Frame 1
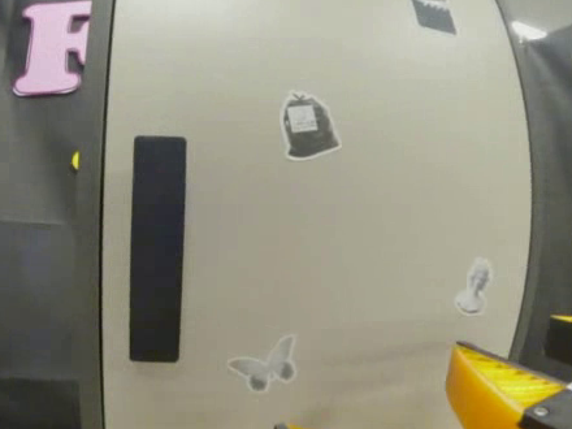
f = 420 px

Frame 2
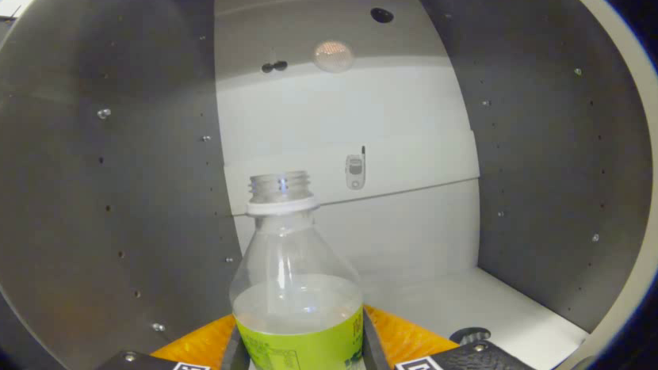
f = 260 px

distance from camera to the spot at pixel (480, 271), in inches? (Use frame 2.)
The camera's distance to the spot at pixel (480, 271) comes out to 13.8 inches.
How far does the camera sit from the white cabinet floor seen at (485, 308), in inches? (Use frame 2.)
Seen from the camera, the white cabinet floor seen at (485, 308) lies at a depth of 9.8 inches.
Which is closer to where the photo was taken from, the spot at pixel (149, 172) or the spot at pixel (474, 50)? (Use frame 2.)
Between the spot at pixel (149, 172) and the spot at pixel (474, 50), the one more in the foreground is the spot at pixel (149, 172).
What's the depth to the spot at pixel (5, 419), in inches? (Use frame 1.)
Measured from the camera, the spot at pixel (5, 419) is 28.5 inches away.
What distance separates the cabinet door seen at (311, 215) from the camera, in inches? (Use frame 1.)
The estimated depth of the cabinet door seen at (311, 215) from the camera is 11.3 inches.
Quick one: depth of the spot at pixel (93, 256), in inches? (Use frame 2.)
The camera is separated from the spot at pixel (93, 256) by 3.5 inches.
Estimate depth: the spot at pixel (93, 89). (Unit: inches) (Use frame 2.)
The spot at pixel (93, 89) has a depth from the camera of 3.7 inches.
